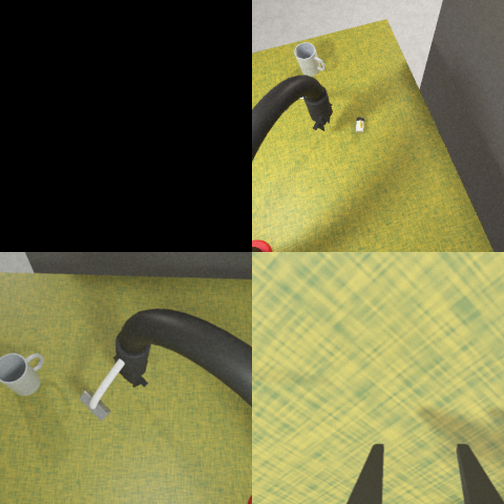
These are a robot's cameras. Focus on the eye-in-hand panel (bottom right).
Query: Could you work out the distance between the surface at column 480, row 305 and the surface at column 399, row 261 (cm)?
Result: The distance is about 3.6 cm.
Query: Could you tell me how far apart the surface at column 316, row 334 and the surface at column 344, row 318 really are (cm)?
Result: They're about 1.5 cm apart.
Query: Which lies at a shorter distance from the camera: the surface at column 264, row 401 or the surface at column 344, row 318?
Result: The surface at column 344, row 318 is closer to the camera.
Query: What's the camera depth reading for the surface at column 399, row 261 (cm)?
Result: The depth is 12.2 cm.
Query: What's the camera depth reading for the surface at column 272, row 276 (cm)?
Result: Close to 12.9 cm.
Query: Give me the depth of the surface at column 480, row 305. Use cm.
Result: Somewhere near 13.0 cm.
